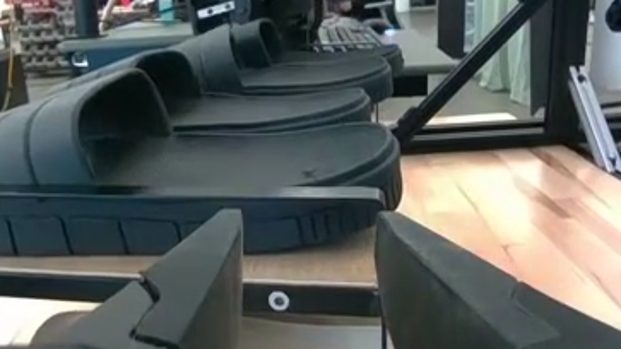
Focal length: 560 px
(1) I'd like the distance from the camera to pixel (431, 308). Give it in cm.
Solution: 8.0 cm
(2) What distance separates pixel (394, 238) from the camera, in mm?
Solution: 93 mm
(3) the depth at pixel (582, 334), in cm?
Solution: 6.4 cm
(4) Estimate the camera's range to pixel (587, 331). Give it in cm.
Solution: 6.5 cm
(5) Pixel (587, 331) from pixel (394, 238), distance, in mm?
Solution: 34 mm
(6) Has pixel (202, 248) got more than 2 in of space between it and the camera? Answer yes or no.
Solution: Yes
